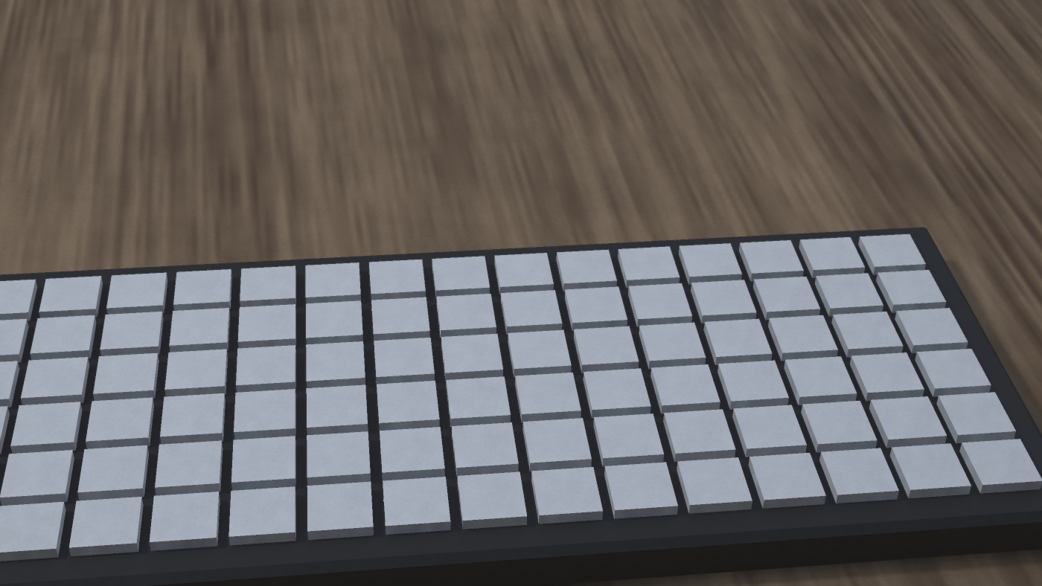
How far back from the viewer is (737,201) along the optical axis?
537 mm

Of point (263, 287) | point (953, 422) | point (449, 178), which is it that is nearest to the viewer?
point (953, 422)

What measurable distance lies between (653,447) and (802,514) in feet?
0.138

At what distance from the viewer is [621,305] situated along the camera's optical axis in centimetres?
46.1

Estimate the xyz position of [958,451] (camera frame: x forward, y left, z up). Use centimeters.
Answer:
(41.8, -11.6, -4.2)

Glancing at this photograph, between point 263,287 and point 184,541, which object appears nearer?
point 184,541

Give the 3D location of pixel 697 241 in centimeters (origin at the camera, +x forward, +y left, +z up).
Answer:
(49.3, -5.5, 1.6)

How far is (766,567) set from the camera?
0.399 metres

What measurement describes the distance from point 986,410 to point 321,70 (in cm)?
29.3

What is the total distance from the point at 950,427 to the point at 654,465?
8.3 cm

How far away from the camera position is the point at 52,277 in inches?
18.60

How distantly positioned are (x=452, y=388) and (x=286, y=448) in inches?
1.93

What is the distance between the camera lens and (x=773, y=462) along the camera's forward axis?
1.342 feet

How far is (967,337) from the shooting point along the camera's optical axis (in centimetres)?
45.7

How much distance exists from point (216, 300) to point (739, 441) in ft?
0.513

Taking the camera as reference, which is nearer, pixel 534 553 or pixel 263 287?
pixel 534 553

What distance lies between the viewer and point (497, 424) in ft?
1.374

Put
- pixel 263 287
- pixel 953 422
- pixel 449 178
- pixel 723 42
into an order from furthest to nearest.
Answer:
1. pixel 723 42
2. pixel 449 178
3. pixel 263 287
4. pixel 953 422

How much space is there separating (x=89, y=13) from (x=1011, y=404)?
397 millimetres

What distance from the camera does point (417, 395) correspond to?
427 mm

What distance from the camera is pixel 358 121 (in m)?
0.574

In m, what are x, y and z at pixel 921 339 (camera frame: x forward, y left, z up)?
(0.451, -0.114, -0.013)
